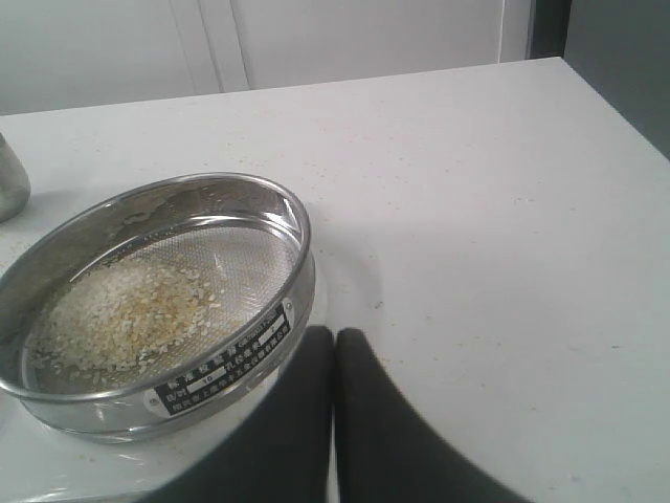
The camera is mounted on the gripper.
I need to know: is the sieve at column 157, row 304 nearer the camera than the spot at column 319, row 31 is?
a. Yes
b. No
a.
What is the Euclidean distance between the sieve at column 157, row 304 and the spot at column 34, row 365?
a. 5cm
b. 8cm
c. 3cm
b.
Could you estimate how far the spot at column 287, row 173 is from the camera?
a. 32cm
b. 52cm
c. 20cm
b.
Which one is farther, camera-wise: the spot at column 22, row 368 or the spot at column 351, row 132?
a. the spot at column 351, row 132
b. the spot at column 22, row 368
a.
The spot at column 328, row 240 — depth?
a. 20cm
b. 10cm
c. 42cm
c.
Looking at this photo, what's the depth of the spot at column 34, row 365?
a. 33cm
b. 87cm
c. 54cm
a.
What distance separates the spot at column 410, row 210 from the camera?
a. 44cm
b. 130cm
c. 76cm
a.
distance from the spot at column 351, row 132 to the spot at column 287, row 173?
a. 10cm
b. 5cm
a.
